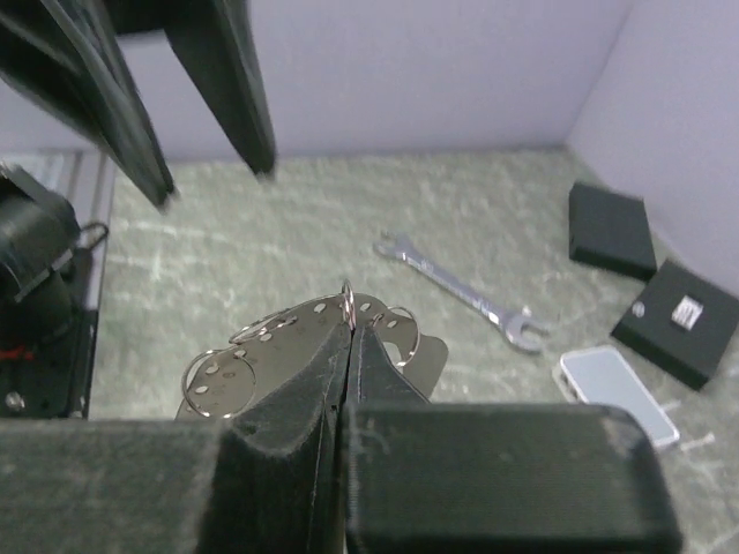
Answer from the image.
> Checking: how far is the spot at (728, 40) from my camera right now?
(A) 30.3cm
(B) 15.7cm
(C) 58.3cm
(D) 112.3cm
C
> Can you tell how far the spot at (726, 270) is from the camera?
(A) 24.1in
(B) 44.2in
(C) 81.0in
A
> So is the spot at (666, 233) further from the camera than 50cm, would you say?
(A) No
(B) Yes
B
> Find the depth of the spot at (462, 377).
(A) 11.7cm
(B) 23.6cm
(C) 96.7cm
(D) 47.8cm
D
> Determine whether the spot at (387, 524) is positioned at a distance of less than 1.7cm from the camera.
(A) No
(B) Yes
A
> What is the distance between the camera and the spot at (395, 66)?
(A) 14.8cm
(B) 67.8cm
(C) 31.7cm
B
